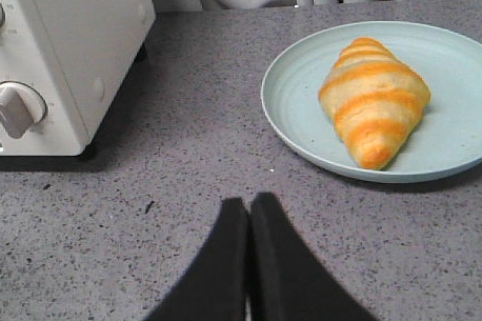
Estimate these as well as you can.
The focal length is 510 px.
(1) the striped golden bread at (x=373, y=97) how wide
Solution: 8 cm.
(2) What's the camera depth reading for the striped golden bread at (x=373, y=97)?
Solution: 38 cm.
